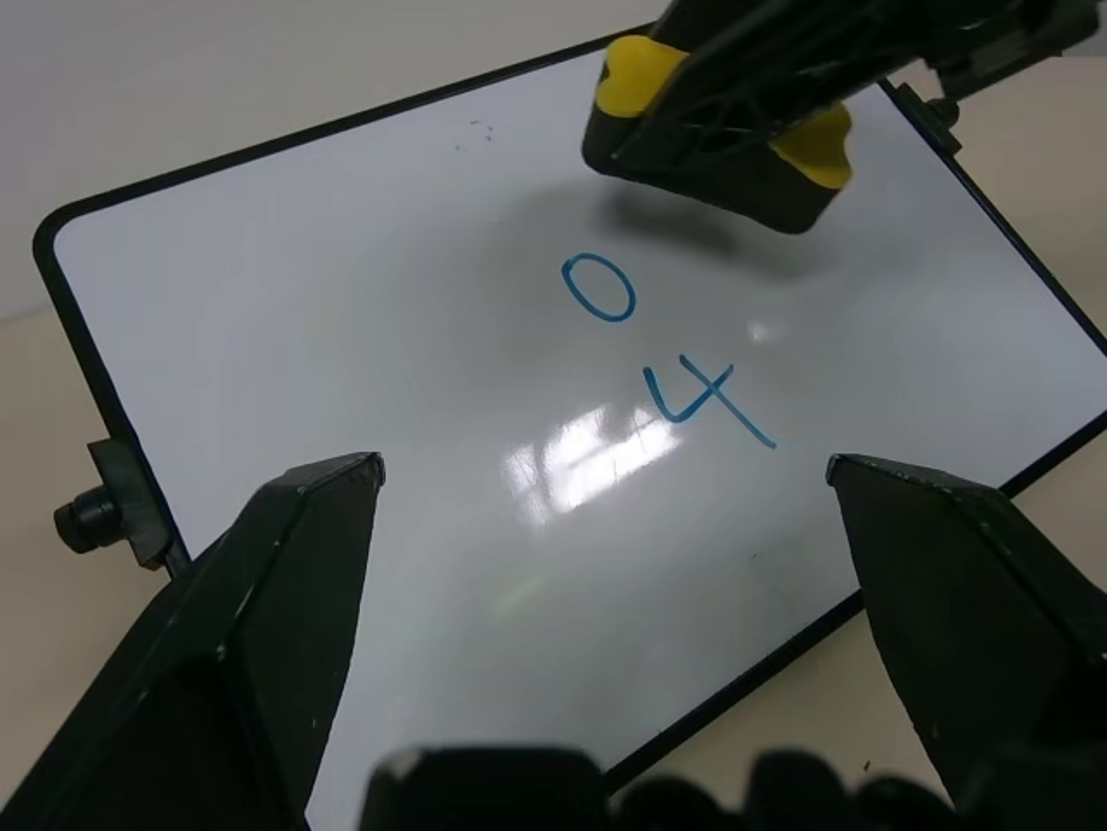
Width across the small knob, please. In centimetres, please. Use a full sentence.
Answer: Edge to edge, the small knob spans 1.4 cm.
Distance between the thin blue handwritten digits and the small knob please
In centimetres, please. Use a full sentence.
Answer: From the thin blue handwritten digits to the small knob it is 16.4 cm.
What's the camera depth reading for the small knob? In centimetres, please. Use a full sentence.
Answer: In this image, the depth of the small knob is roughly 15.8 cm.
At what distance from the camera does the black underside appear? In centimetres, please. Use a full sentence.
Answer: Seen from the camera, the black underside lies at a depth of 17.4 cm.
